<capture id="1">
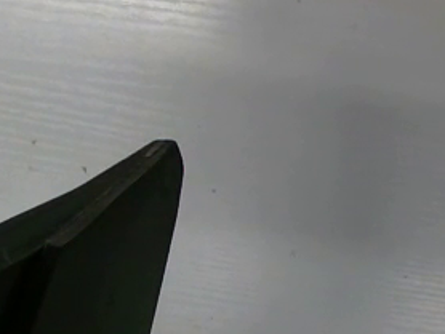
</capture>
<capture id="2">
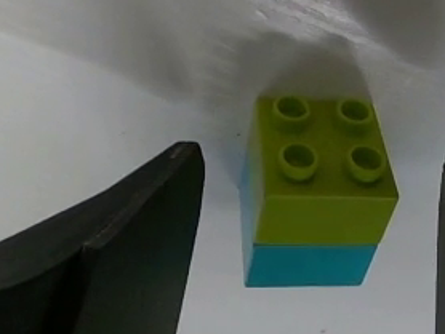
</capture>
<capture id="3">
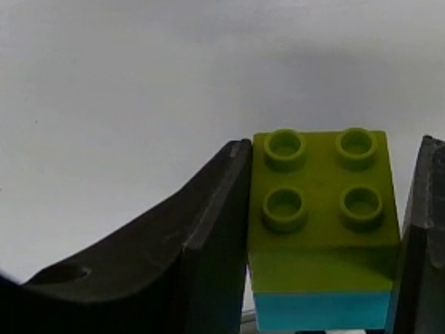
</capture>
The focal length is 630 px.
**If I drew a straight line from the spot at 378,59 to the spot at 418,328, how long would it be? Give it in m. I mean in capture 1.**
0.146

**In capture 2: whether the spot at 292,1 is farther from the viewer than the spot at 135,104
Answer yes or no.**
No.

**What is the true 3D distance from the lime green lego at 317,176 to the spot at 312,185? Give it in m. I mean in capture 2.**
0.003

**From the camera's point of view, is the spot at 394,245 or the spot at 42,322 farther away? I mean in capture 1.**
spot at 394,245

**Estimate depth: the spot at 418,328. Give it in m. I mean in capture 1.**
0.336

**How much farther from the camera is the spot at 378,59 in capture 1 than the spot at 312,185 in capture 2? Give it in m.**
0.162

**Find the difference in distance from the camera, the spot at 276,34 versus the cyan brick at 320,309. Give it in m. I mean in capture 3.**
0.107

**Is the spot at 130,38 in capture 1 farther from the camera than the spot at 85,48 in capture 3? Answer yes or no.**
Yes.

